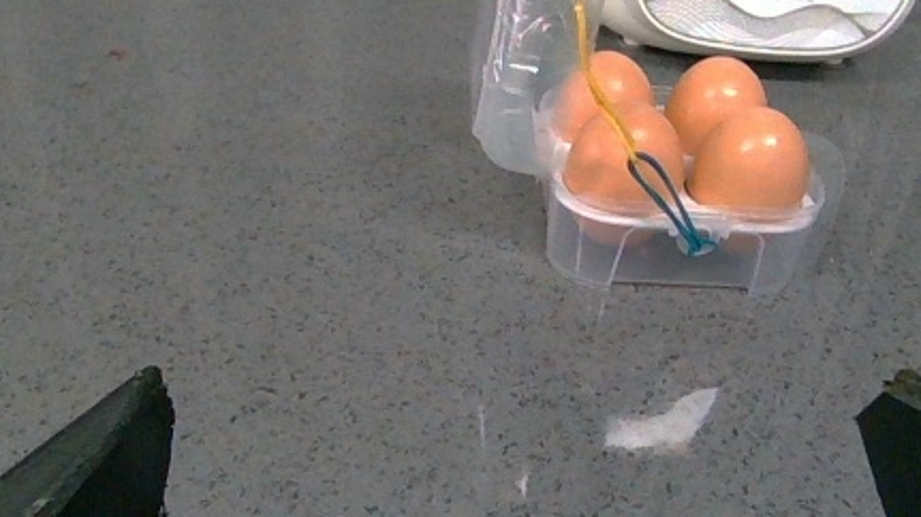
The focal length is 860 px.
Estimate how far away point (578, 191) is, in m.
0.310
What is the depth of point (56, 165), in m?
0.378
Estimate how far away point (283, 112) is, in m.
0.434
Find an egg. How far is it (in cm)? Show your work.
Pixel: (748, 171)
Endpoints: (695, 161), (808, 161)
Size in pixels = 808 - 695 = 113 px
True size ≈ 3.9 cm
Depth = focal length * true size / size in pixels = 860 * 3.9 / 113 = 29.7 cm
